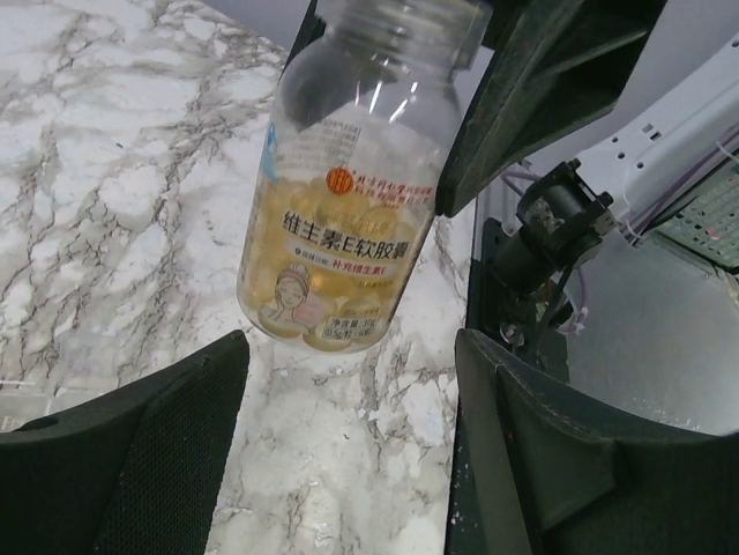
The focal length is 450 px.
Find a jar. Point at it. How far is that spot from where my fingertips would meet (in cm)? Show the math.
Where the fingertips would meet: at (351, 340), depth ≈ 14.9 cm
Jar: at (346, 220), depth ≈ 10.7 cm
Forward = object depth − fingertip depth = 10.7 − 14.9 = -4.2 cm
Right of the fingertips ≈ 0.1 cm
Down from the fingertips ≈ -3.3 cm
Distance = √(forward² + right² + down²) = √((-4.2)² + 0.1² + (-3.3)²) = 5.3 cm
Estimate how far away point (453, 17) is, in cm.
9.6
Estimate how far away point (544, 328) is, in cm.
50.6
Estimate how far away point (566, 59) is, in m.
0.114
